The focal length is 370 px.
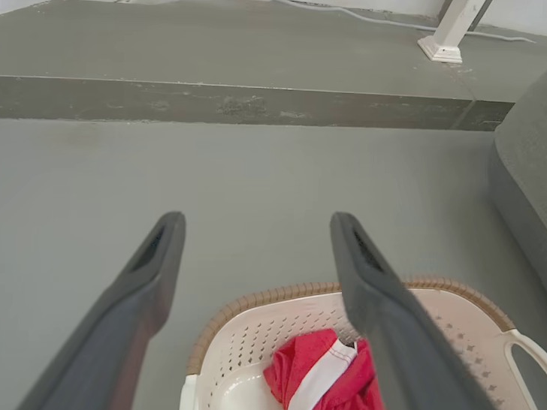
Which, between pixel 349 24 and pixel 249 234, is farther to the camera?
pixel 349 24

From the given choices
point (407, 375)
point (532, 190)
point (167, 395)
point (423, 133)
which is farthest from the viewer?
point (423, 133)

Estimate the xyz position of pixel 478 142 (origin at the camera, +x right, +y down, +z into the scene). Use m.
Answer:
(0.388, -0.120, 0.727)

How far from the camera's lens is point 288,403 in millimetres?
338

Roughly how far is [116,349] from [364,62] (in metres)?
0.703

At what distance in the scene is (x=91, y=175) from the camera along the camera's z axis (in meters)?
0.495

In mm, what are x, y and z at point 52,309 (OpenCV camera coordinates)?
(-241, 115, 380)

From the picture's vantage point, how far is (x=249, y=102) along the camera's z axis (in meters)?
0.587

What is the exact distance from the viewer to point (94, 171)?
0.501 meters

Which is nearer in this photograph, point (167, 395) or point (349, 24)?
point (167, 395)

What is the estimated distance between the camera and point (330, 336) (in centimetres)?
37.8

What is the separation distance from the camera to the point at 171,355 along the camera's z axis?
381mm

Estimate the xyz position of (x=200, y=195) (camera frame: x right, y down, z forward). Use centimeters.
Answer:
(-10.3, -1.4, 51.5)

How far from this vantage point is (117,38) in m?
0.576

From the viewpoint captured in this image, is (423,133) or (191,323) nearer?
(191,323)

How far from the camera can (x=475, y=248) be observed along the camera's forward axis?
0.562 m

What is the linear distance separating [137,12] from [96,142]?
276 mm

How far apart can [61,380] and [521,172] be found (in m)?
0.573

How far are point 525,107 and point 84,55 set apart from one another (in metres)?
0.625

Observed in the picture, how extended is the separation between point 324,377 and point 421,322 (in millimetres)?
302

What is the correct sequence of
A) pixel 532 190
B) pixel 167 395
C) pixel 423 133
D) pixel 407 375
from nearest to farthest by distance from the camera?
pixel 407 375
pixel 167 395
pixel 532 190
pixel 423 133

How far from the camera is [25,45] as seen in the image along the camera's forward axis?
0.521m

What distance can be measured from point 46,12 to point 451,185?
74.7 centimetres
